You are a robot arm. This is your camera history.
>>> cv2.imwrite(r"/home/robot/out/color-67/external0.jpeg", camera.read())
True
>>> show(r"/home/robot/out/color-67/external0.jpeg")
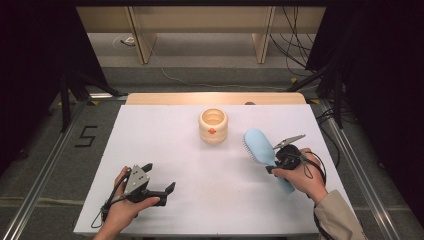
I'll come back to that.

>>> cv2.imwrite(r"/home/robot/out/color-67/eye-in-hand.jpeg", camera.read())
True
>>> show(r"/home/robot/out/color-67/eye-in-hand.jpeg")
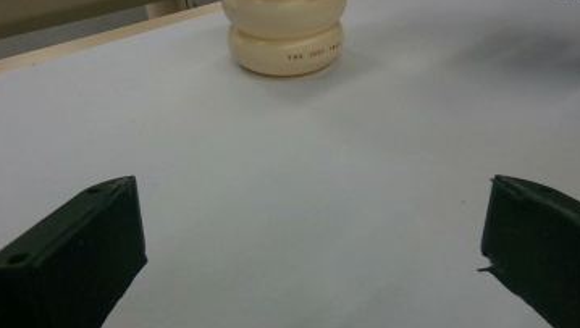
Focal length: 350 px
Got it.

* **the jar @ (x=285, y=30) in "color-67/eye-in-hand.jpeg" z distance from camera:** 26.6cm
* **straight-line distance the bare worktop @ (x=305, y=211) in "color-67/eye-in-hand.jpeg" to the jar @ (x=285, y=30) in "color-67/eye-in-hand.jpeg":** 14.8cm
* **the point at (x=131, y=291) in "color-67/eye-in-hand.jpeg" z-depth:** 15.7cm
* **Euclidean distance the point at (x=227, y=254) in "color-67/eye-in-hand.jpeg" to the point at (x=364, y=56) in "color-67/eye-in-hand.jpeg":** 23.7cm
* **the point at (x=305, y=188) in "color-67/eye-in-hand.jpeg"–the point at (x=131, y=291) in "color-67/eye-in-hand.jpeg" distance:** 10.3cm
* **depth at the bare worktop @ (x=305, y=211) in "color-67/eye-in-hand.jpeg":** 19.1cm
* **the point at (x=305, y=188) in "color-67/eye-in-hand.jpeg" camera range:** 20.3cm
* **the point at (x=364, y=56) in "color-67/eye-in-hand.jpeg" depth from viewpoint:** 32.8cm
